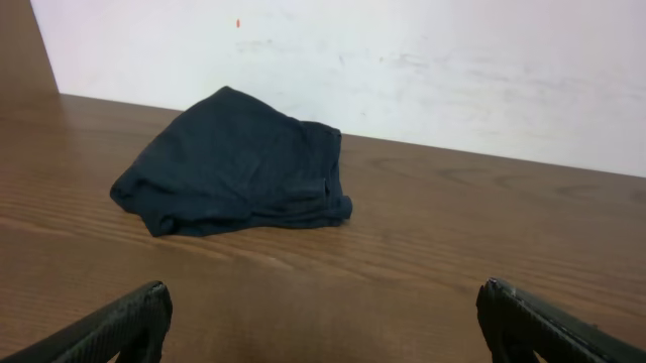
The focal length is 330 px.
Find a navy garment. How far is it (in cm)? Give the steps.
Location: (234, 171)
Opposite edges: (129, 167), (339, 152)
Apparent size = √((339 - 129)² + (167 - 152)²) = 211 px
Real size ≈ 26.3 cm
Depth = focal length · real size / apparent size = 330 · 26.3 / 211 = 41.1 cm
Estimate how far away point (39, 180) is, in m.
0.39
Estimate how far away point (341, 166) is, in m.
0.51
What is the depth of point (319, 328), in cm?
26.9
